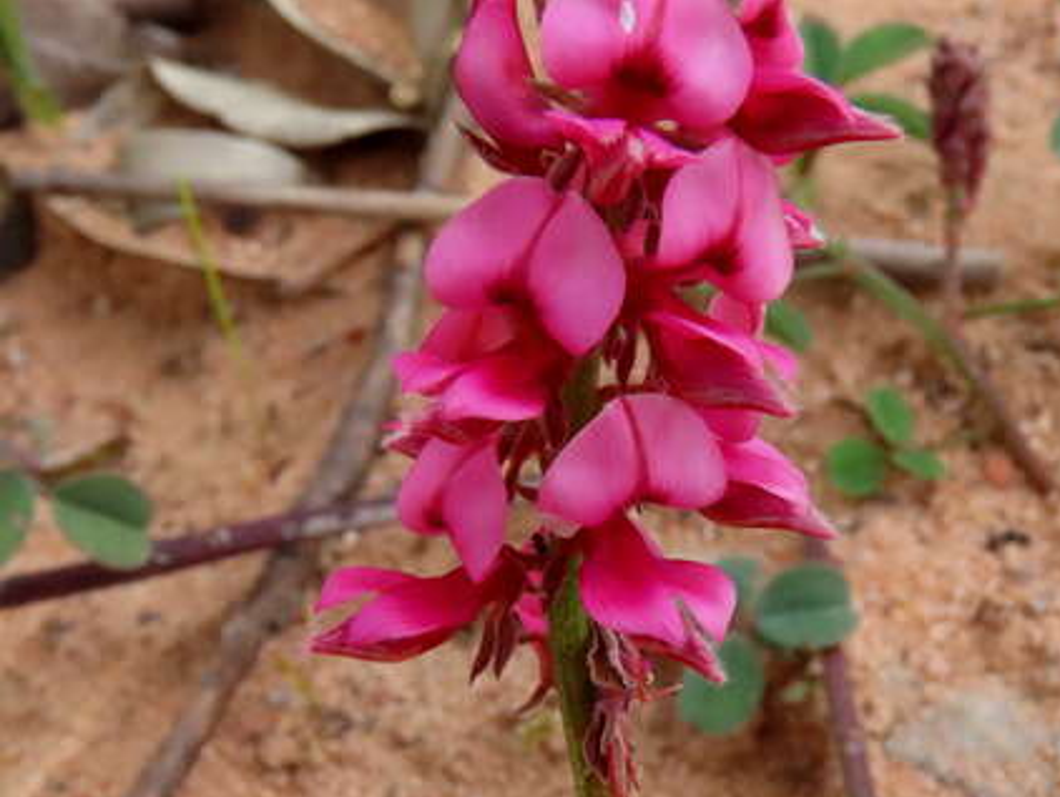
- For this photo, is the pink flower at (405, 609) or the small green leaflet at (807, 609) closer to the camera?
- The pink flower is nearer the lens.
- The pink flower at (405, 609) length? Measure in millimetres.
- Roughly 11 mm.
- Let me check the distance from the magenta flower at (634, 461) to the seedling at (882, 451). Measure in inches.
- My estimate is 3.4 in.
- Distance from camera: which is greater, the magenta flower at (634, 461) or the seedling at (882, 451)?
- The seedling is further away.
